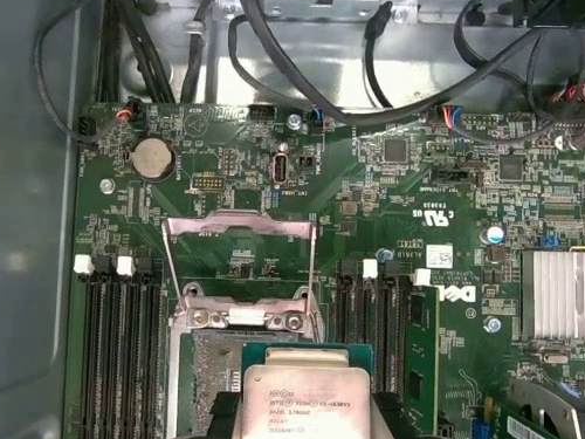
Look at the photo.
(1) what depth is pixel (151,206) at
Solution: I'd estimate 23.4 cm.
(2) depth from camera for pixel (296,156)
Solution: Estimated at 23.7 cm.
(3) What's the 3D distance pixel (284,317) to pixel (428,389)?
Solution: About 7.1 cm, straight-line.
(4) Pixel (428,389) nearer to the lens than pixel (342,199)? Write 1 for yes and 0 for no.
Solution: 1
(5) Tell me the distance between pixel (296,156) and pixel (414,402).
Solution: 13.0 cm or so.
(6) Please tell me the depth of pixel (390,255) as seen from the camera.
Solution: Somewhere near 22.7 cm.
